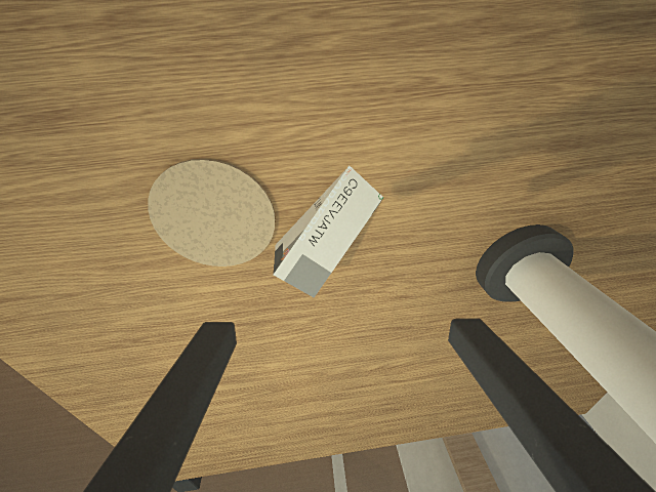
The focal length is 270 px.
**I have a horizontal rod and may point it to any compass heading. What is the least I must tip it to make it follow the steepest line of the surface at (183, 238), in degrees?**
0 degrees.

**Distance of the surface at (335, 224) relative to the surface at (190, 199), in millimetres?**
115 millimeters.

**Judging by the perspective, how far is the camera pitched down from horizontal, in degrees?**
55 degrees.

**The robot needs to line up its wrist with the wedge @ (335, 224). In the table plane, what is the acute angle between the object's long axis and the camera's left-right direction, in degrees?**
47 degrees.

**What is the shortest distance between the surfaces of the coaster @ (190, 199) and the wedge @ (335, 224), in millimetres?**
7 millimeters.

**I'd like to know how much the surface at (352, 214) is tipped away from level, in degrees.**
24 degrees.

